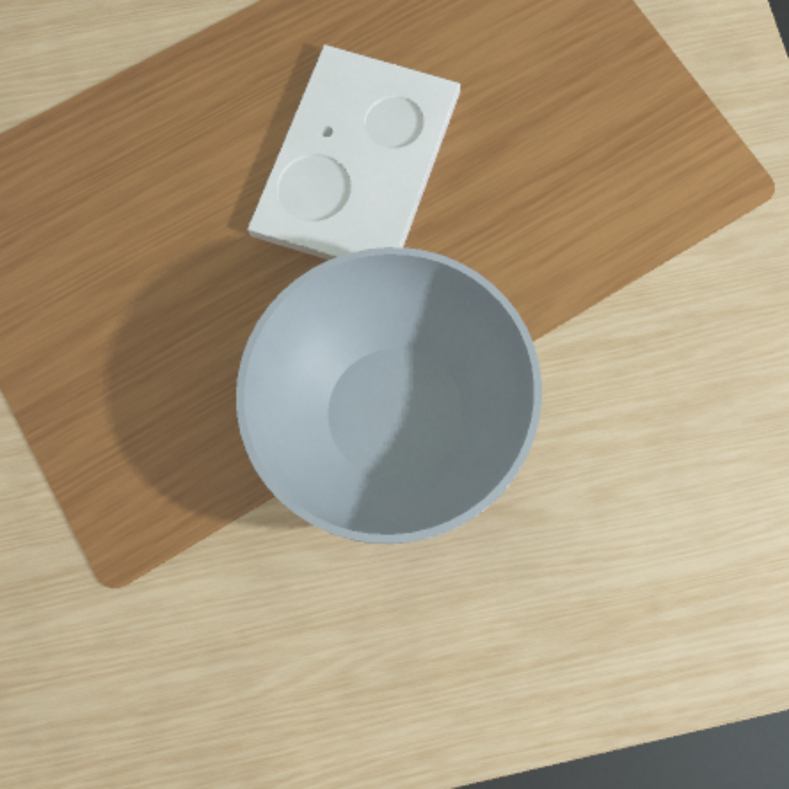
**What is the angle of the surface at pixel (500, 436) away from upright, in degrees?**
45

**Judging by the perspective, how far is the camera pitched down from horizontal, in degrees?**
75

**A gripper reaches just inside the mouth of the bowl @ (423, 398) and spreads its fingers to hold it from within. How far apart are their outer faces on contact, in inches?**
6.6

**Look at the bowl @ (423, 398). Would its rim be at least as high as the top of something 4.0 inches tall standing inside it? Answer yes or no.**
No.

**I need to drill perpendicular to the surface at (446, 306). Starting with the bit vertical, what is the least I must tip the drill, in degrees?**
49

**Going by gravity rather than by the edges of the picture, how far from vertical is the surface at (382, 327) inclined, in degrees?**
57

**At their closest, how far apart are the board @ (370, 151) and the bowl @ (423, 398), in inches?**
0.9

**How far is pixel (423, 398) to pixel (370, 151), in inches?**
6.9

